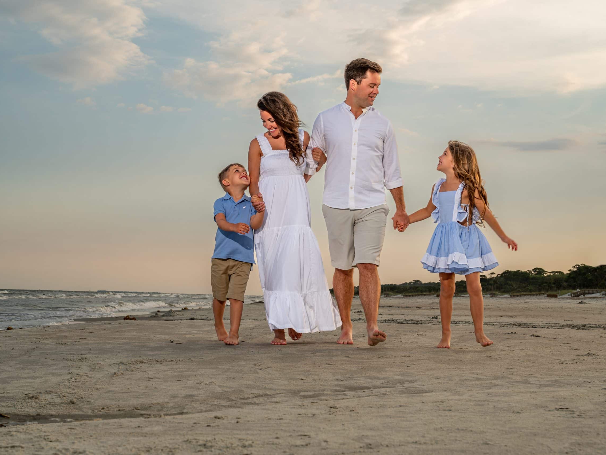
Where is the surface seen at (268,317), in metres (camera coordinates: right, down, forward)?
(-0.32, 0.84, 5.45)

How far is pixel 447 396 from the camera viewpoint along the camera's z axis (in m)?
2.94

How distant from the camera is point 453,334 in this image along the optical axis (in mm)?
6619

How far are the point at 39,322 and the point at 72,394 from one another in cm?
988

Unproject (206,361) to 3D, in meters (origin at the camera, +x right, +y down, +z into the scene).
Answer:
(-0.72, 1.00, 4.35)

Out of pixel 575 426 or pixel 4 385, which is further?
pixel 4 385

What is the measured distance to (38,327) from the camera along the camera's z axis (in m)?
8.14

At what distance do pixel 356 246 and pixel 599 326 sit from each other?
469cm

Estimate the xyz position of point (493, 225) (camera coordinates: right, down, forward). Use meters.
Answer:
(1.88, -0.02, 5.74)

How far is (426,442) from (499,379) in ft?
5.54

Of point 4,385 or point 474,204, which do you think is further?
point 474,204

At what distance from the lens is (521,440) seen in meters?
2.12

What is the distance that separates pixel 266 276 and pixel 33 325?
23.2ft

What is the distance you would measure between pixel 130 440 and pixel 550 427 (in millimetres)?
1614

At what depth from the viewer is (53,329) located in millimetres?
7580

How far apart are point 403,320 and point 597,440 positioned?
25.4ft

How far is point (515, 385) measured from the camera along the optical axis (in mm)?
3333

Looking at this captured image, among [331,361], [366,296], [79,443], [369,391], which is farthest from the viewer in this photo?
[366,296]

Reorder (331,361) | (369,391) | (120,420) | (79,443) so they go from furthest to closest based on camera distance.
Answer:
(331,361), (369,391), (120,420), (79,443)

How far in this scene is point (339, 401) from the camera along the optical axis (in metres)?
2.88

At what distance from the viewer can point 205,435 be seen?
7.27 feet

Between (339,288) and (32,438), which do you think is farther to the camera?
(339,288)

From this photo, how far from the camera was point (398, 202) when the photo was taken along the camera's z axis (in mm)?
5727
